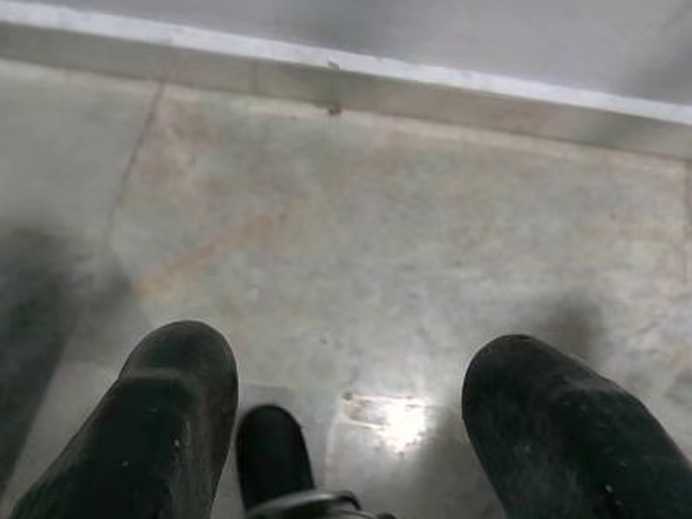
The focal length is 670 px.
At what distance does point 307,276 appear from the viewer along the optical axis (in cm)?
67.0

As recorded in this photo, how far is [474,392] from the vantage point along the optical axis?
0.325ft

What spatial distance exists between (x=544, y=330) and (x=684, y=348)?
15.4 centimetres

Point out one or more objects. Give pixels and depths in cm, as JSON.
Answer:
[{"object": "stone floor", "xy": [430, 239], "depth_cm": 69.1}]

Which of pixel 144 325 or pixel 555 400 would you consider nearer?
pixel 555 400

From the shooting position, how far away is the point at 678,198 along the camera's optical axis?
0.734 metres

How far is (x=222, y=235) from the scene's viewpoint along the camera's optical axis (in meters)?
0.666

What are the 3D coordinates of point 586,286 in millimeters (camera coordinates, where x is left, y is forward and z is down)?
(-251, 708, 30)

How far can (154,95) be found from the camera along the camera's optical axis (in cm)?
67.7

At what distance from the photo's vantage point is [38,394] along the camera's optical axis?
24.41 inches

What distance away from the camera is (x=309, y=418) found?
651mm

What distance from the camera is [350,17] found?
1.816 ft

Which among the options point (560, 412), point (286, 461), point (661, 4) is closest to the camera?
point (560, 412)

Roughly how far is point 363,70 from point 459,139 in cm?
14.1

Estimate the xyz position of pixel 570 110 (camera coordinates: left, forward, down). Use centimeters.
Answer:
(-21.4, 65.7, -14.1)

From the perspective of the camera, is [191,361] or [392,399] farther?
[392,399]

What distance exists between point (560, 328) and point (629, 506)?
668 mm

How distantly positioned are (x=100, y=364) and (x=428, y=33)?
427 mm
